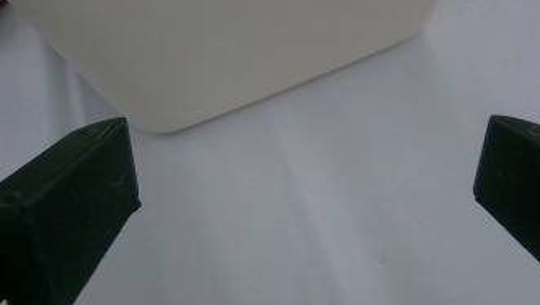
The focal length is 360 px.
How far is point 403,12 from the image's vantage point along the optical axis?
227 millimetres

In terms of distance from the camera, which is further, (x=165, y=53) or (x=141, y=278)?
(x=141, y=278)

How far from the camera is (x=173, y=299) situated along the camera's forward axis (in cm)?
21.1

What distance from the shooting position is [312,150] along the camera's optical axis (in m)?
0.243

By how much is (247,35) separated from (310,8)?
1.46 inches

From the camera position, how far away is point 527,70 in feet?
0.847

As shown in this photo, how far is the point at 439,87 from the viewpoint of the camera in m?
0.257

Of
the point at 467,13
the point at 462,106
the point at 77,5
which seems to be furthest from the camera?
the point at 467,13

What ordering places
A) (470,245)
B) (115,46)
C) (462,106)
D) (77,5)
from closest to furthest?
(77,5)
(115,46)
(470,245)
(462,106)

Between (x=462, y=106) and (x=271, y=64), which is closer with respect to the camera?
(x=271, y=64)

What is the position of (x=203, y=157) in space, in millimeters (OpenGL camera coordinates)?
(-46, -3, -246)

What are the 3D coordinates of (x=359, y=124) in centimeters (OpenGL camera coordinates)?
(6.4, 2.0, -24.9)

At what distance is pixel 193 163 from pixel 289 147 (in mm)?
67

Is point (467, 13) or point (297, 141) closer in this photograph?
point (297, 141)

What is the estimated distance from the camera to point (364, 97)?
0.257 meters

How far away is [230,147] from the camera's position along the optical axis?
0.812 feet

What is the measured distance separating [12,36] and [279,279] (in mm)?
299

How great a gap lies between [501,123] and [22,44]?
350 millimetres

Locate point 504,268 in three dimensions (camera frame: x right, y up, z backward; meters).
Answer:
(0.139, -0.068, -0.207)

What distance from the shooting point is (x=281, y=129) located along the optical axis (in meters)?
0.251

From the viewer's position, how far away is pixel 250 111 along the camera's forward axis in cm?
25.8

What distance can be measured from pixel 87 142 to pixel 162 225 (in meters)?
0.164

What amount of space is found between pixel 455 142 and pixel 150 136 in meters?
0.213
